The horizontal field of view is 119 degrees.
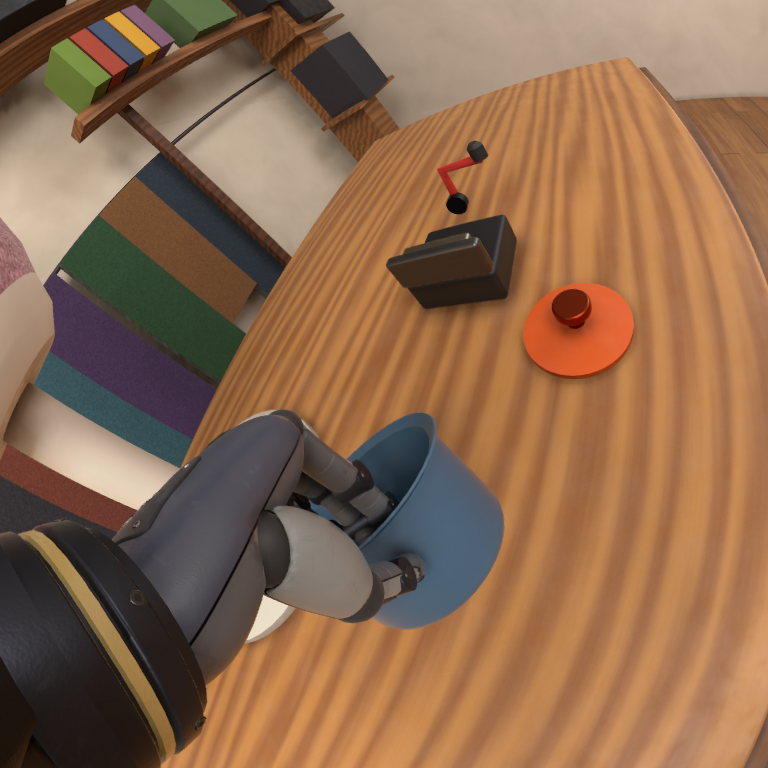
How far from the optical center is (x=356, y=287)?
771mm

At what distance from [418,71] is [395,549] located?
10.733 feet

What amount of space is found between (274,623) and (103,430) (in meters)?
0.360

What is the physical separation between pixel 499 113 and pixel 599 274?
32.89 inches

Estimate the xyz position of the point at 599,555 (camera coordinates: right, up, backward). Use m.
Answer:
(0.199, -0.158, -0.276)

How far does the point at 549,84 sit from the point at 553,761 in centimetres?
152.9

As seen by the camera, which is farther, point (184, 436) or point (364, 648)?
point (184, 436)

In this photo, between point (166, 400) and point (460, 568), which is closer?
point (460, 568)

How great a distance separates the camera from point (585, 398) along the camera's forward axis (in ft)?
1.198

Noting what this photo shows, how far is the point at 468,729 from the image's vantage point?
0.241m

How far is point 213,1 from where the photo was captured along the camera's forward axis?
950 mm

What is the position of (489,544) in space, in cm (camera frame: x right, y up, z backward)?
(6.1, -9.3, -19.4)

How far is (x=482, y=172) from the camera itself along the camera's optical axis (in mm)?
743

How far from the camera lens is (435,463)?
0.642 ft

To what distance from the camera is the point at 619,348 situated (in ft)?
1.170

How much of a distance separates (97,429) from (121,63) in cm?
139.7

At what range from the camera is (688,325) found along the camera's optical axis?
32.0cm

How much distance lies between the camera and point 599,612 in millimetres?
247

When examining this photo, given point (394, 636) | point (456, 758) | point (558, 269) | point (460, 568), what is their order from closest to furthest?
point (460, 568) → point (456, 758) → point (394, 636) → point (558, 269)

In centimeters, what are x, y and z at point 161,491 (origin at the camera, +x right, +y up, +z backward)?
(-6.2, -3.0, -8.7)

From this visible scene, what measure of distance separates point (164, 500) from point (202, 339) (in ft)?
5.250

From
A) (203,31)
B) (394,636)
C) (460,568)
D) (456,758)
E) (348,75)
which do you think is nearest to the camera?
(460,568)

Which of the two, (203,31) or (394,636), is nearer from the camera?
(394,636)
